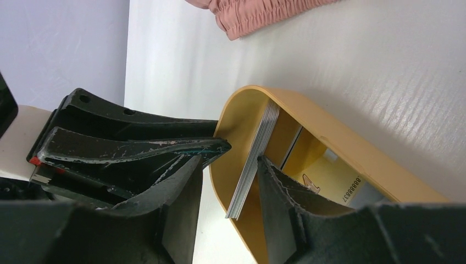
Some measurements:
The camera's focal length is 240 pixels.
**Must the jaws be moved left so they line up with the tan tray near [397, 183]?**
No.

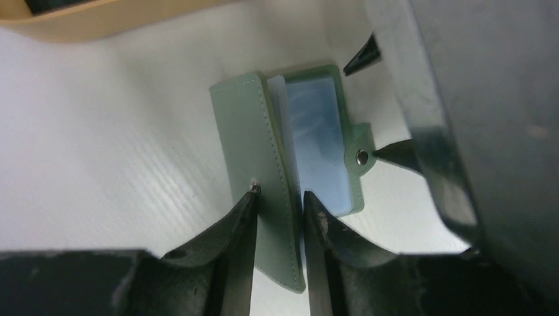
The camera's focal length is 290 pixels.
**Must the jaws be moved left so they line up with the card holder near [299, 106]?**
No.

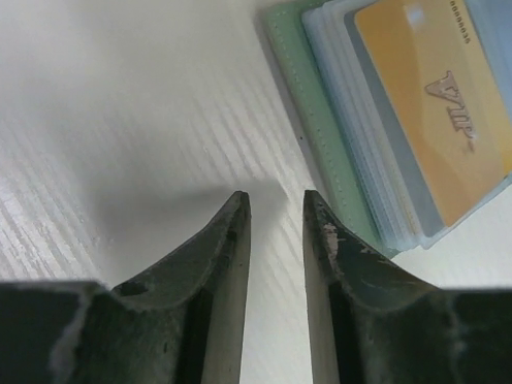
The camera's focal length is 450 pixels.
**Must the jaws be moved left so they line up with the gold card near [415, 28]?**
No.

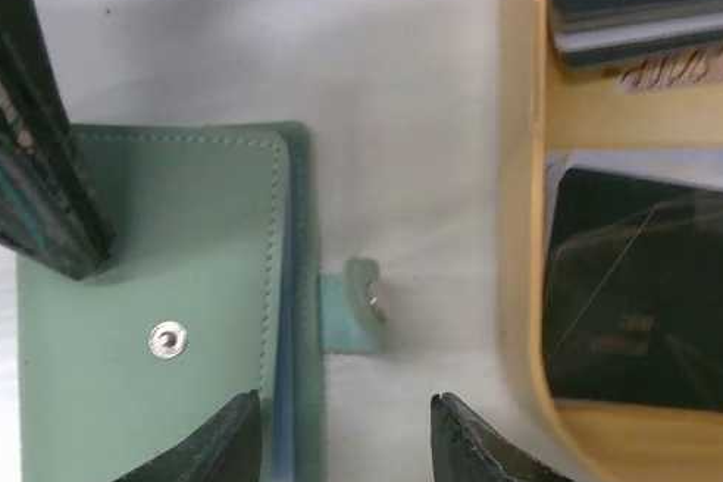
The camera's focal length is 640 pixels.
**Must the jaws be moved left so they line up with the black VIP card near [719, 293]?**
No.

